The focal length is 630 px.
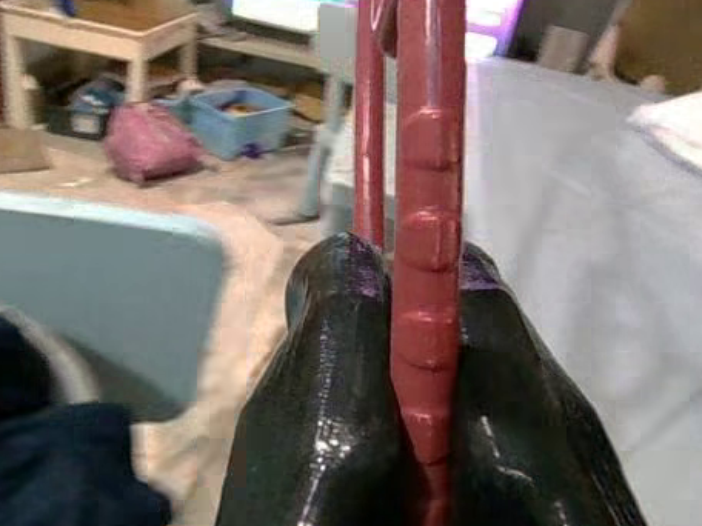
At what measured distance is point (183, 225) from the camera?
18.55 inches

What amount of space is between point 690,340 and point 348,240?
0.239m

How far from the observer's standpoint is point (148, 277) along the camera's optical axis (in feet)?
1.548

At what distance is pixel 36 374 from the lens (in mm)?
375

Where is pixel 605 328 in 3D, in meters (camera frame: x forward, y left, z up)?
(0.267, -0.110, -0.028)

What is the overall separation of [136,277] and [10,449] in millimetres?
177

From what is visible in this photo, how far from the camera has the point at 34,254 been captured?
45.6cm

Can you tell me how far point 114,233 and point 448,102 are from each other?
0.439m

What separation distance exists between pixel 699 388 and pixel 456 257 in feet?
0.735

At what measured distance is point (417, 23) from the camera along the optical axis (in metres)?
0.061

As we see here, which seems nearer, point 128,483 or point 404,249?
point 404,249

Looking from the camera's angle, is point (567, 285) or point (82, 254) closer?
point (567, 285)

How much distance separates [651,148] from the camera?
51.9 centimetres

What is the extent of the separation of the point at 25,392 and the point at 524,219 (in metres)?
0.310

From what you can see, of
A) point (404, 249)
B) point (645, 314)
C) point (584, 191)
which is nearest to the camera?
point (404, 249)

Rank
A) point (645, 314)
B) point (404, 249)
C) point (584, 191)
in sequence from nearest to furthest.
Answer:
point (404, 249), point (645, 314), point (584, 191)

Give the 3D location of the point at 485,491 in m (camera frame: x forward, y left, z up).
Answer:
(0.056, -0.012, -0.020)

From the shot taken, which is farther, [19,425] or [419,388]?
[19,425]

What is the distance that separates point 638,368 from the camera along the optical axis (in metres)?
0.247

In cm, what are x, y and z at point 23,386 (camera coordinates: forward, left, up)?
(36.7, 19.4, -7.3)

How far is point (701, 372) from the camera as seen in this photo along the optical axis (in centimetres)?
25.0

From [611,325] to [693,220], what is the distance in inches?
6.75

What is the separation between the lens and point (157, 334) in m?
0.488
